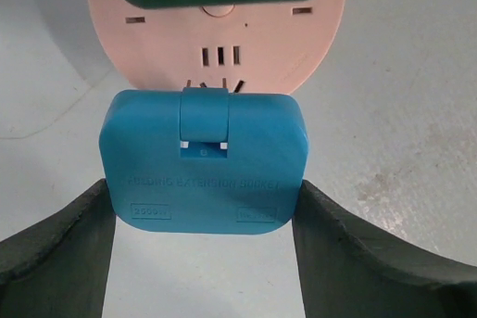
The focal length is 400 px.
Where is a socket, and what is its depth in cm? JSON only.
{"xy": [249, 47], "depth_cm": 16.4}
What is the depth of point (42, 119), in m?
0.20
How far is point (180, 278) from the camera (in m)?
0.25
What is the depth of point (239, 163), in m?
0.12
